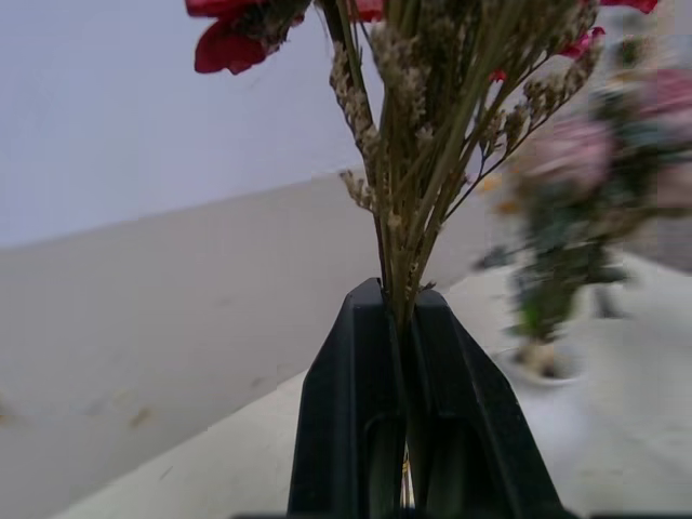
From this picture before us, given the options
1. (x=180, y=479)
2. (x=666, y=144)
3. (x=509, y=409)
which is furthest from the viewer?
(x=180, y=479)

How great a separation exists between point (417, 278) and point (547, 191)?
0.517 feet

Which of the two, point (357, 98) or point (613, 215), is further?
point (613, 215)

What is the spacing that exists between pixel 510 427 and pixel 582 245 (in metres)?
0.19

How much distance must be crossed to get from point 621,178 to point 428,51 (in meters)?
0.18

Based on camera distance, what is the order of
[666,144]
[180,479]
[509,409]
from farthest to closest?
[180,479] → [666,144] → [509,409]

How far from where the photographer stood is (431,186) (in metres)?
0.07

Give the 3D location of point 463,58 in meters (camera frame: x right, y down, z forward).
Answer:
(0.020, -0.034, 0.072)

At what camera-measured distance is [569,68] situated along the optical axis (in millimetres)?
84

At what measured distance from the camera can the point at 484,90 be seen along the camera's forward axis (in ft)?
0.24

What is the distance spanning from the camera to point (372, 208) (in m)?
0.08

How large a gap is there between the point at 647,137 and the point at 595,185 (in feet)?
0.09

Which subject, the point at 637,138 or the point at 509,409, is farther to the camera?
the point at 637,138

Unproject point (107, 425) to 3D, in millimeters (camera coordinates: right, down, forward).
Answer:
(-186, 128, 331)

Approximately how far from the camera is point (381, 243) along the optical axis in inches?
3.11

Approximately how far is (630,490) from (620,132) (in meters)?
0.28

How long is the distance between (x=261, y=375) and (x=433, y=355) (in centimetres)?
34.1

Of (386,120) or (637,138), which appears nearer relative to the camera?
(386,120)

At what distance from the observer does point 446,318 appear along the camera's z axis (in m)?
0.08

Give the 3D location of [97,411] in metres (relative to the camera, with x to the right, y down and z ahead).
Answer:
(-0.200, 0.121, 0.342)

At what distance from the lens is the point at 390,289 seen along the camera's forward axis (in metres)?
0.08

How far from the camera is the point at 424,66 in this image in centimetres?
7.1

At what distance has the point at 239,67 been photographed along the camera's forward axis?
0.10 metres
